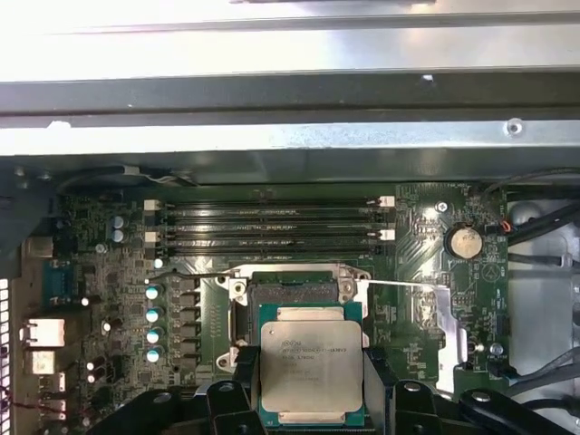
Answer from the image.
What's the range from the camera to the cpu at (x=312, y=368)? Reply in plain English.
The cpu at (x=312, y=368) appears at a camera distance of 150 mm.
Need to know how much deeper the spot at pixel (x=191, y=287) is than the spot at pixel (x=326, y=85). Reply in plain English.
Depth-wise, the spot at pixel (x=191, y=287) exceeds the spot at pixel (x=326, y=85) by 145 mm.
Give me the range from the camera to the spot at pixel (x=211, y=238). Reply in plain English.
The estimated depth of the spot at pixel (x=211, y=238) from the camera is 239 mm.
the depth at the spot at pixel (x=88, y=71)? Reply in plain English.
The depth of the spot at pixel (x=88, y=71) is 90 mm.
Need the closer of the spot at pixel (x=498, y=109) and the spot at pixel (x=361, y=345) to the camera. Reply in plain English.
Of the spot at pixel (x=498, y=109) and the spot at pixel (x=361, y=345), the shallower in depth is the spot at pixel (x=498, y=109).
